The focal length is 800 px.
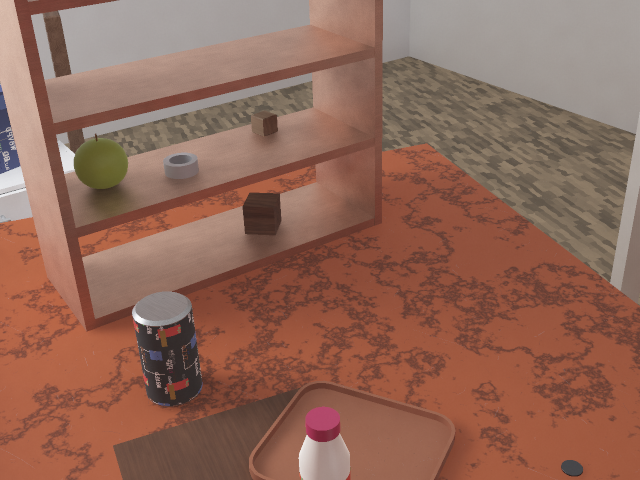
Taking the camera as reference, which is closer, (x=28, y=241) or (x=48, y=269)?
(x=48, y=269)

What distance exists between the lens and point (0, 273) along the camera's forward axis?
1198 millimetres

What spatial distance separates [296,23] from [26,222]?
2.945m

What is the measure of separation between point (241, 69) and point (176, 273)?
30.7 centimetres

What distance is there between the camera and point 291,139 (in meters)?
1.218

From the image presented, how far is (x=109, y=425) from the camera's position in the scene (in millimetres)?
902

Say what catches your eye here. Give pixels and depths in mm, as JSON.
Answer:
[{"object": "cube", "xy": [262, 213], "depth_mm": 1226}, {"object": "block", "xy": [264, 123], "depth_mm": 1220}]

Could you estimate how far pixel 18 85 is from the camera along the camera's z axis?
3.126 ft

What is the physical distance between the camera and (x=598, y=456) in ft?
2.743

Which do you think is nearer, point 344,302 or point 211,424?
point 211,424

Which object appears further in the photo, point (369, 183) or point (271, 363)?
point (369, 183)

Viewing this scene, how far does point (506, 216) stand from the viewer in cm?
130.0

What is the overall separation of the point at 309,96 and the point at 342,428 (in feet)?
10.823

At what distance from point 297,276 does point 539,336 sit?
352 millimetres

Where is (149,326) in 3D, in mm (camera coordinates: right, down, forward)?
(-185, 94, 866)

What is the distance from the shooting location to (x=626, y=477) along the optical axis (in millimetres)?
810

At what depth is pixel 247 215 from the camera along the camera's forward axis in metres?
1.232

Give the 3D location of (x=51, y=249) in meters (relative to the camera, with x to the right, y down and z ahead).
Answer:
(-0.368, 0.013, 1.092)
